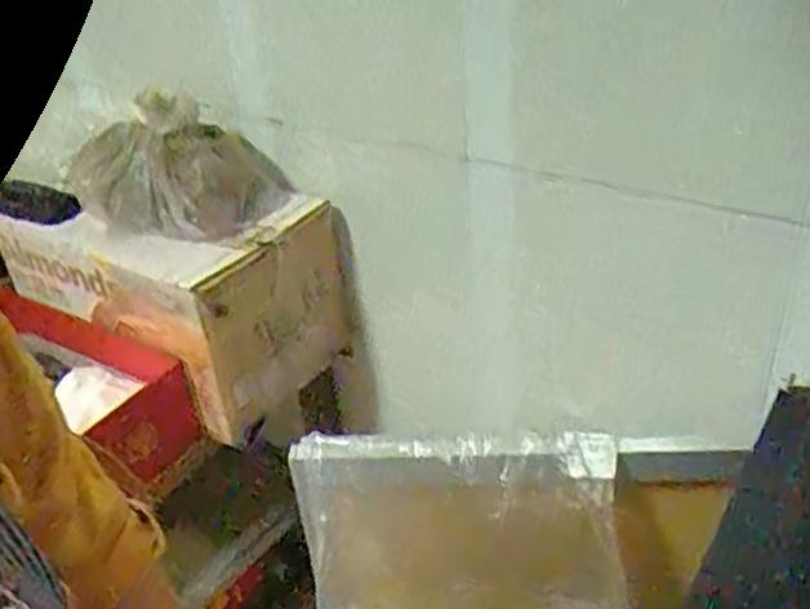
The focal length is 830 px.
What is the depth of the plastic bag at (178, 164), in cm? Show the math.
Endpoints: (98, 132), (239, 241)
Real span ≈ 19.6 cm
Apparent span = √((239 − 98)² + (241 − 132)²) = 178 px
Depth = focal length × real span / apparent span = 830 × 19.6 / 178 = 91.4 cm
